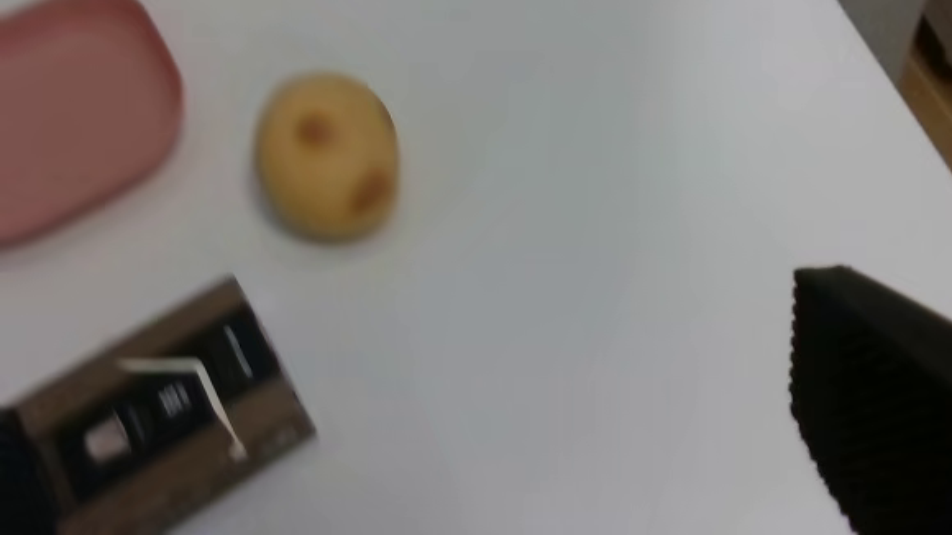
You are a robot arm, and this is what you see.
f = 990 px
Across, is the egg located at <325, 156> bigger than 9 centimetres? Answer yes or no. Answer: No.
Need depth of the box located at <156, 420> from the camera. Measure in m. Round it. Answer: From the lens, the box located at <156, 420> is about 0.34 metres away.
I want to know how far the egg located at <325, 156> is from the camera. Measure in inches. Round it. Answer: The estimated depth of the egg located at <325, 156> from the camera is 15 inches.
